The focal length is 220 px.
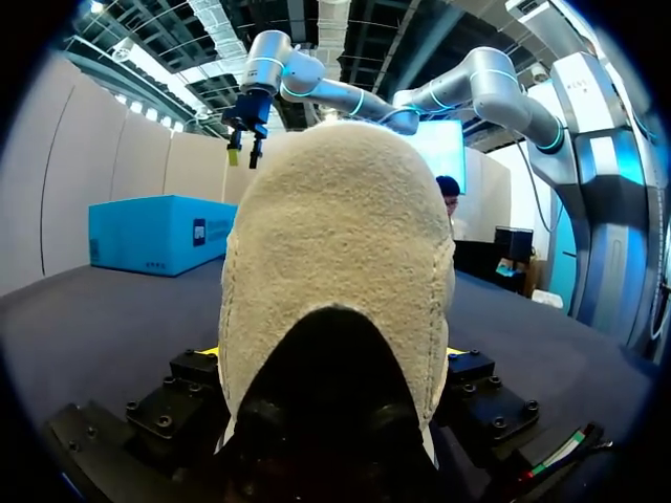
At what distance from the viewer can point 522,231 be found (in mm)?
1665

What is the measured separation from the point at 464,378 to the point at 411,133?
2.583 feet

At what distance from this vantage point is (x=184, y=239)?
33.8 centimetres

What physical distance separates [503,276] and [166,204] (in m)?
2.454

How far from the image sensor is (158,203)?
0.281m

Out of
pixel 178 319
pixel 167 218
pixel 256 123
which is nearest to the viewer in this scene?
pixel 178 319

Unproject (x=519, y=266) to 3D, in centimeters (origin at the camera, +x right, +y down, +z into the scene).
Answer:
(205.2, 11.5, 181.3)

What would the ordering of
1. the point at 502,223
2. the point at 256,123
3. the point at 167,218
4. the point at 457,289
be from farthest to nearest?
1. the point at 502,223
2. the point at 256,123
3. the point at 457,289
4. the point at 167,218

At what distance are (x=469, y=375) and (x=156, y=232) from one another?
43.0 cm

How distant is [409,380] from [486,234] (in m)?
2.717

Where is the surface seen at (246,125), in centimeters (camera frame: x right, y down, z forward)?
(-19.3, -29.1, 40.3)

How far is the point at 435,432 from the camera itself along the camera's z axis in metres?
0.077

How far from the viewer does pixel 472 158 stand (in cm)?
195.3

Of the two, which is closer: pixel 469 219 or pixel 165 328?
pixel 165 328

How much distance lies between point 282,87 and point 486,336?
0.688 metres

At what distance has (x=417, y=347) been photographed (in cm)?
5.3

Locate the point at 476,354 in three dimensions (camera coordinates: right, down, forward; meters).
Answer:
(0.060, 0.042, 0.073)

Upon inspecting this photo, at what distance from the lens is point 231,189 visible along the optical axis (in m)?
2.400

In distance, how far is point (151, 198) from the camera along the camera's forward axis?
0.276 meters

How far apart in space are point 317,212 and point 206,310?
0.721 ft

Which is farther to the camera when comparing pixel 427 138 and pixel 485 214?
pixel 485 214

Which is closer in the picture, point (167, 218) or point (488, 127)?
point (167, 218)

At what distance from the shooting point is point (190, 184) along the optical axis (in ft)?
6.775
